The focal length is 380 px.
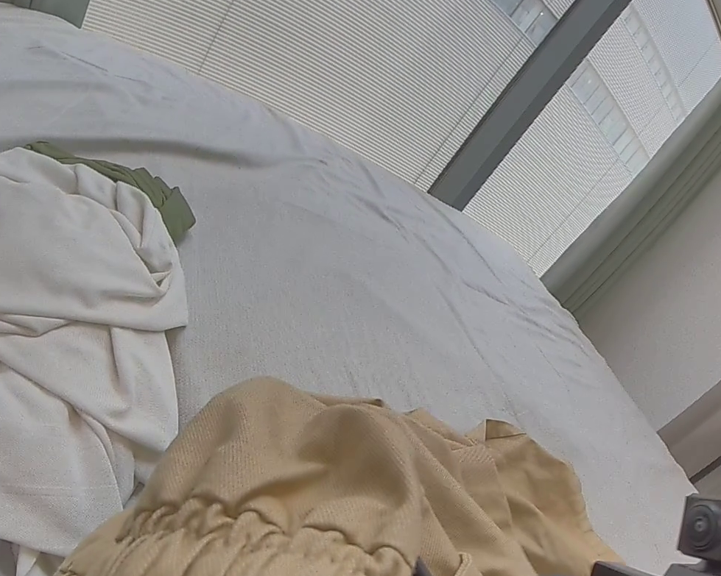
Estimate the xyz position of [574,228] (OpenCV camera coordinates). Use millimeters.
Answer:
(1051, -321, 1745)

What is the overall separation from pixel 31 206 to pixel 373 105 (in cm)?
123.4

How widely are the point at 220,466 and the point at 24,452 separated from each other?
0.118m

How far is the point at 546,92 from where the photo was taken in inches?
48.51

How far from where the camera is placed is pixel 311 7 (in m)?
1.017

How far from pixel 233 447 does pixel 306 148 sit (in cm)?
83.9

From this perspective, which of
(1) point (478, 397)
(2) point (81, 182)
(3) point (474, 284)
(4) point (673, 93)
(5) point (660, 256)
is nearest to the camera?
(2) point (81, 182)

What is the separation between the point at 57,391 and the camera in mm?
139

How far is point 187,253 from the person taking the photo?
0.318m

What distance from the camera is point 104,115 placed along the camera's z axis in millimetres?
428

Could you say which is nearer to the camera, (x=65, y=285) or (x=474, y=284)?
(x=65, y=285)

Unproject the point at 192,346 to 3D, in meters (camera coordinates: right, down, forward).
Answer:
(-0.115, 0.037, 0.245)

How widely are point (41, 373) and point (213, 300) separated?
158mm

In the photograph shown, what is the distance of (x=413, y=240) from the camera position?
0.730 metres

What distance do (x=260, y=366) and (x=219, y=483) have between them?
207 mm

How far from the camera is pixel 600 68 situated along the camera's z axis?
1.271 metres

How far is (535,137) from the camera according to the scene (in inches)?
55.07

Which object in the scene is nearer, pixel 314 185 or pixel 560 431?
pixel 560 431

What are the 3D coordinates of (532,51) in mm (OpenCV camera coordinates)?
(636, -914, 1276)

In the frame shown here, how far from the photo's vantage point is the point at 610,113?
1.400m

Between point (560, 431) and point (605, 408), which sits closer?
point (560, 431)

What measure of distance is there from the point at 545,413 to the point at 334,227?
399mm

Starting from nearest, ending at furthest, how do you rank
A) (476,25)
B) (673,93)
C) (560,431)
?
(560,431)
(476,25)
(673,93)
